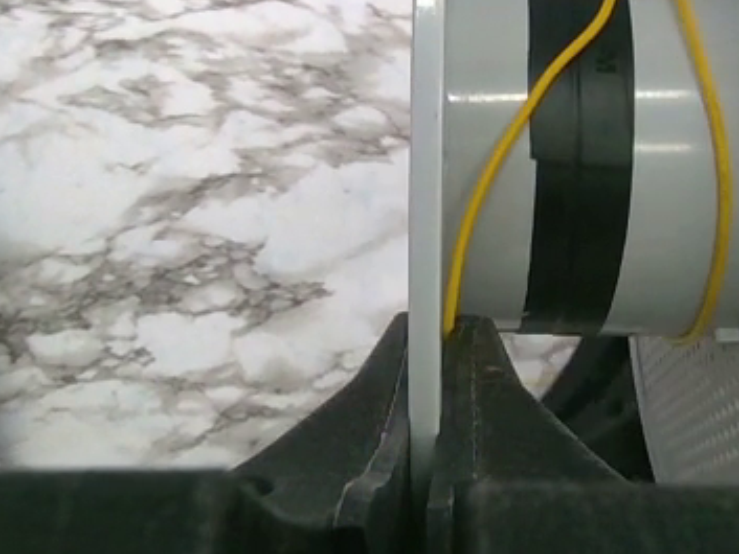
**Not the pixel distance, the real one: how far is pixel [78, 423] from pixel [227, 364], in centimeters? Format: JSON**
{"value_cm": 9.0}

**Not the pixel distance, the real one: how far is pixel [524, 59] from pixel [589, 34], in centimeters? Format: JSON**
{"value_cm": 1.3}

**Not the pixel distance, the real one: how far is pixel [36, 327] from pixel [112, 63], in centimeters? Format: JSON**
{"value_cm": 19.7}

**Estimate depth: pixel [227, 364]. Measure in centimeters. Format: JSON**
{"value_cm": 53.5}

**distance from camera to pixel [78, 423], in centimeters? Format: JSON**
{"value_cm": 49.8}

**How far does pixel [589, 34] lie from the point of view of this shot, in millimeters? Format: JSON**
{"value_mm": 142}

